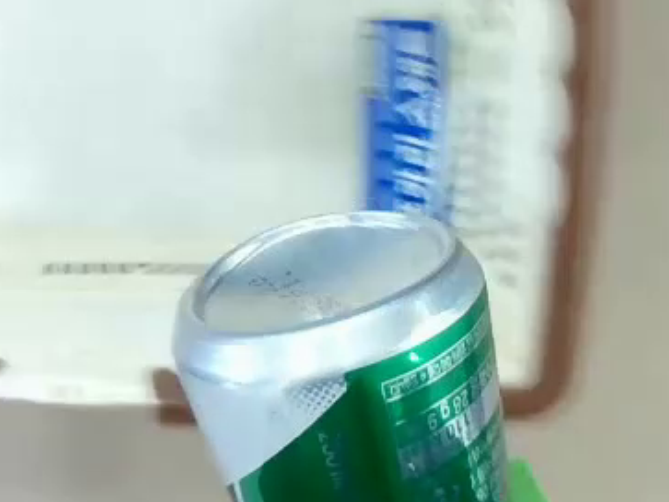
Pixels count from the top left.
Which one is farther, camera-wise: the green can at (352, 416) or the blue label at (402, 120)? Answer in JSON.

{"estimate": "blue label"}

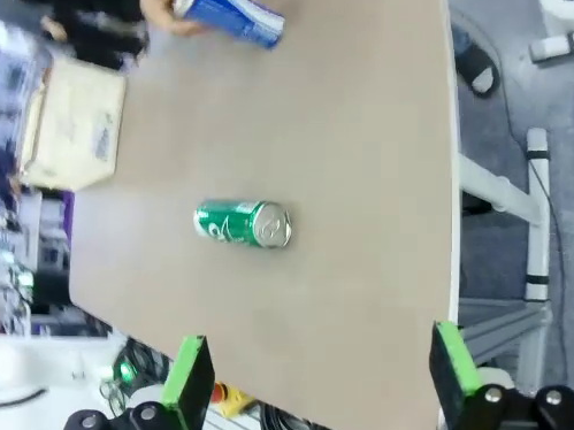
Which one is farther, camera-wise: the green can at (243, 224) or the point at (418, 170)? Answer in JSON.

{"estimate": "green can at (243, 224)"}

